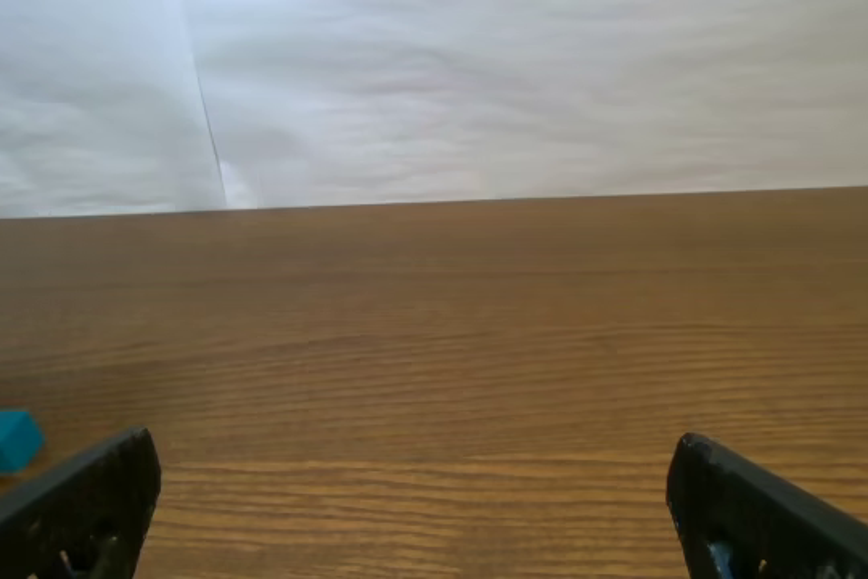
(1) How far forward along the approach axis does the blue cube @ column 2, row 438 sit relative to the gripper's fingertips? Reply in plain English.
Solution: The forward distance from the fingertips along the tool axis to the blue cube @ column 2, row 438 is 153 mm.
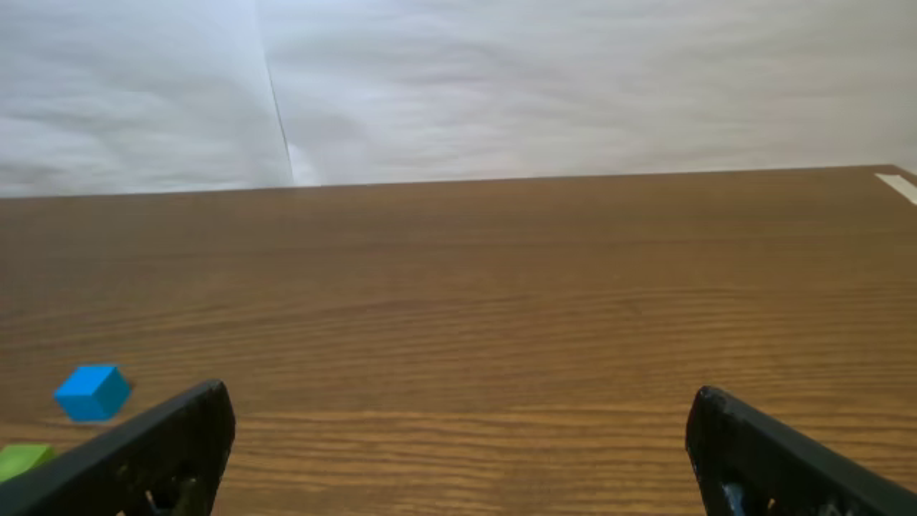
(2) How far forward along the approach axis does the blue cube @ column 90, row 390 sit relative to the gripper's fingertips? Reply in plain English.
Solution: The forward distance from the fingertips along the tool axis to the blue cube @ column 90, row 390 is 153 mm.
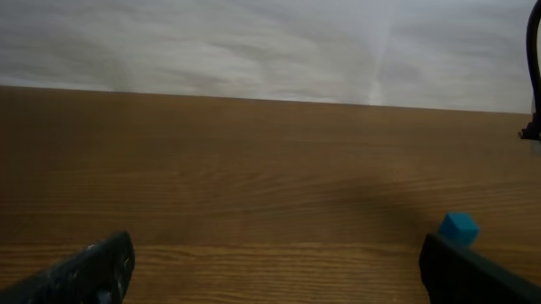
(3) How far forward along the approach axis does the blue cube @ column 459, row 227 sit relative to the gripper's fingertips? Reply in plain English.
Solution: The forward distance from the fingertips along the tool axis to the blue cube @ column 459, row 227 is 187 mm.
